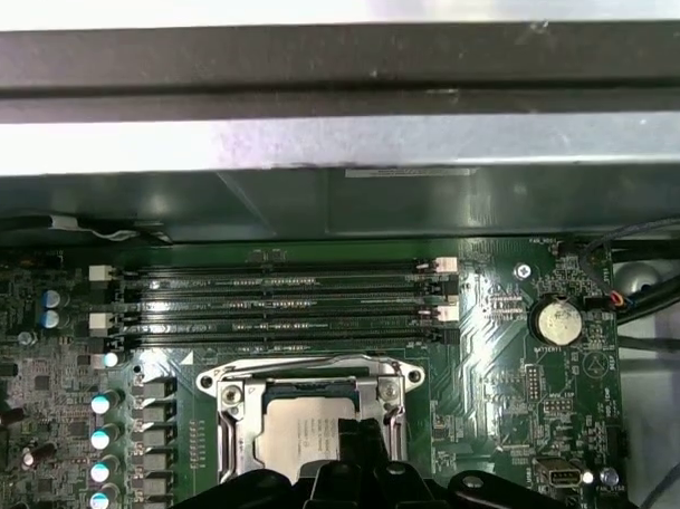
Operator: Tell me the distance between the cpu cover @ column 239, row 420 and the coin battery @ column 554, row 319. Answer in a sentence.
Robot: My estimate is 14.8 centimeters.
Operator: Where along the depth axis is the cpu cover @ column 239, row 420, counting from the camera? Answer in a sentence.
Robot: It's about 19.3 centimeters away.
Operator: Distance of the point at column 431, row 343 relative to the point at column 243, row 260? Answer in a sentence.
Robot: I'd say 9.4 centimeters.
Operator: How far is the coin battery @ column 554, row 319 from where the picture was taken? Answer in a sentence.
Robot: I'd estimate 19.9 centimeters.
Operator: Depth estimate for the point at column 243, row 260, please. Answer in a sentence.
Robot: It's roughly 20.2 centimeters from the lens.
Operator: distance from camera to the point at column 431, row 343? Tell me briefly.
Robot: Looks like 20.2 centimeters.
Operator: Would you say the point at column 644, row 329 sits under 10 centimeters away from the camera? Reply YES or NO.
Robot: NO.
Operator: Under 8 centimeters from the camera, the point at column 623, row 505? Reply YES or NO.
Robot: NO.
